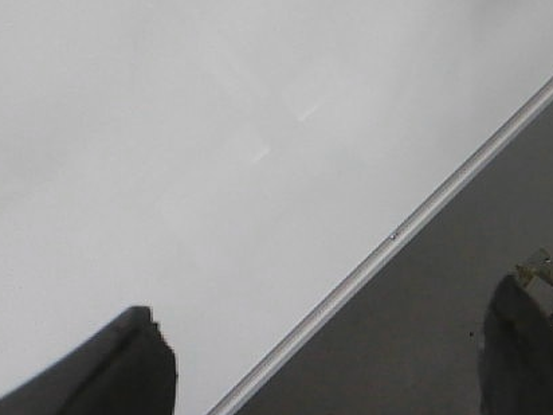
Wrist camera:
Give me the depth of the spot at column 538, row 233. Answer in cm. 113.5cm.
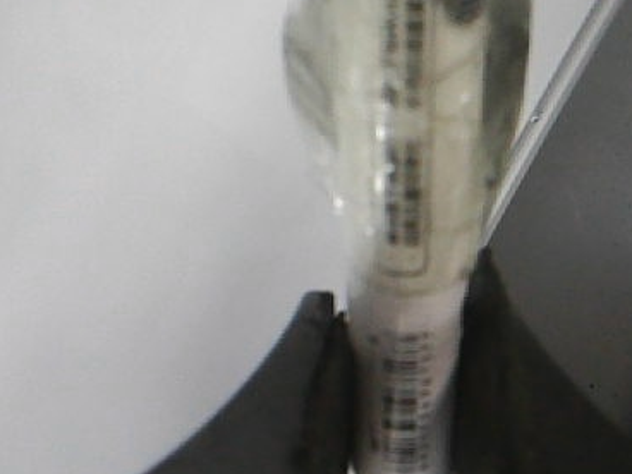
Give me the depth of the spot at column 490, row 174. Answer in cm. 9.8cm.
